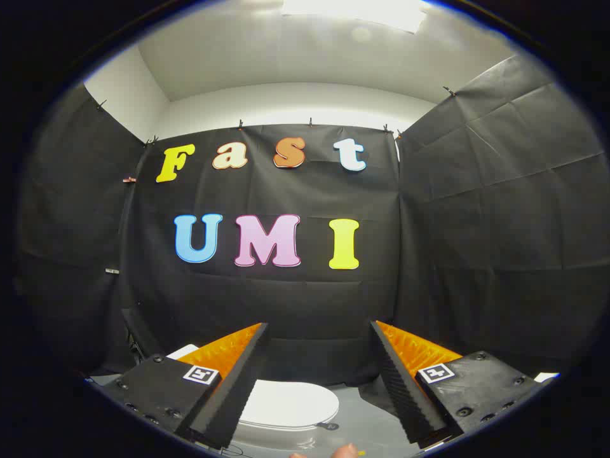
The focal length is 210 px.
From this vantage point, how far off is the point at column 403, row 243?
112.6 cm
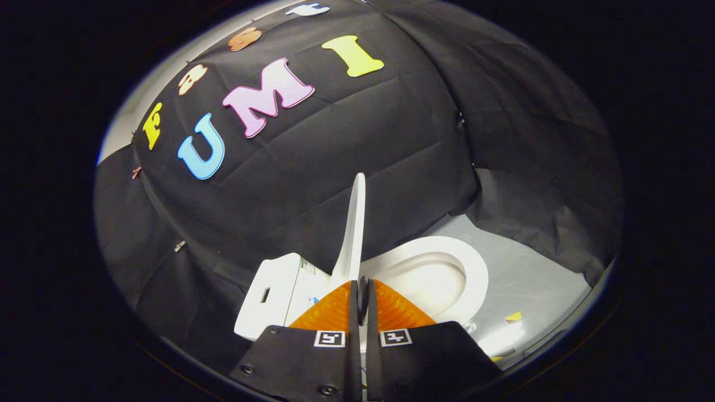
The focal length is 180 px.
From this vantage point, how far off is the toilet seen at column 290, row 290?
43.9 cm
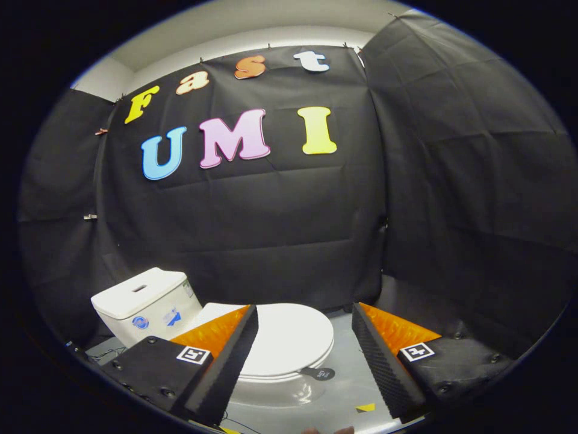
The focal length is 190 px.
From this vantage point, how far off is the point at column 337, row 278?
103.0 cm
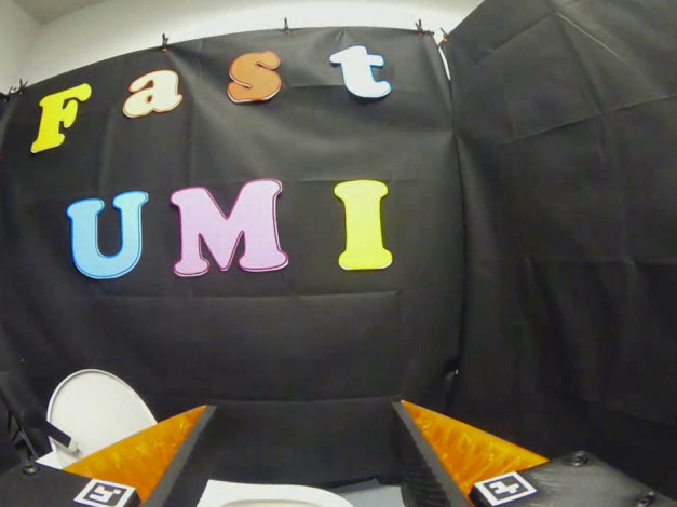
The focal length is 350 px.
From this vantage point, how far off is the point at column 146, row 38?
116.6 cm
